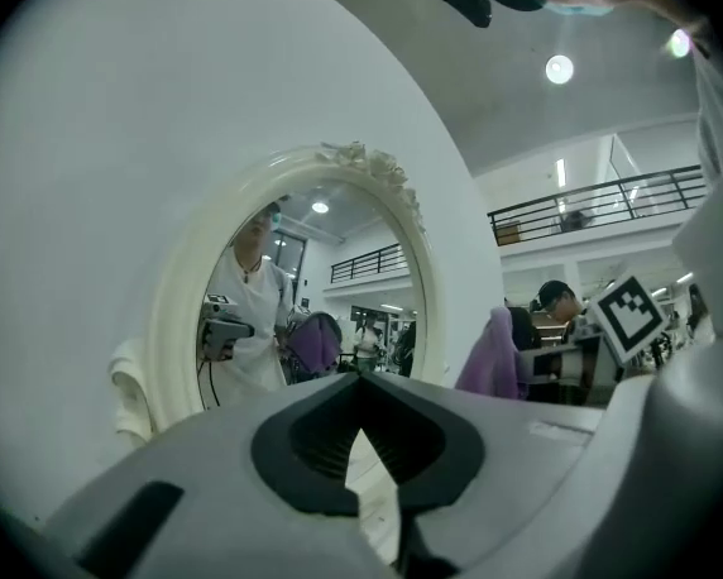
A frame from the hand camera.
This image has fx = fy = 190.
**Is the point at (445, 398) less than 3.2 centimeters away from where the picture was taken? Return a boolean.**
False

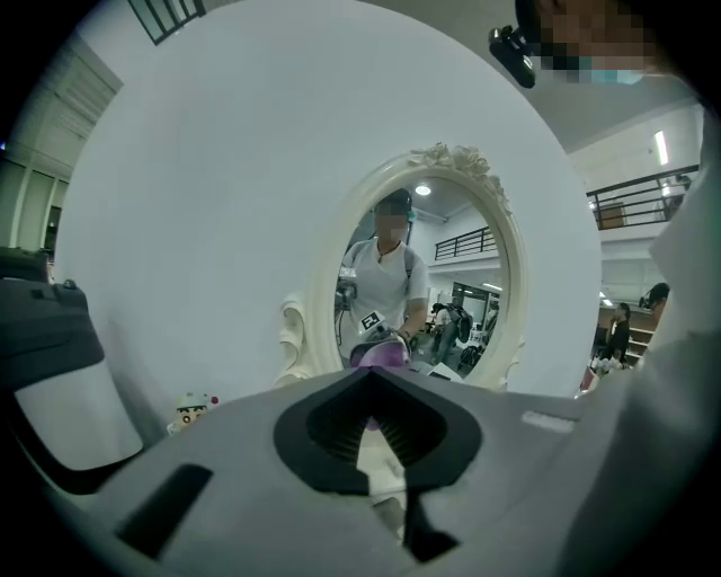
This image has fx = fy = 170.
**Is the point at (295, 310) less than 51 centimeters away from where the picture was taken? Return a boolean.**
True

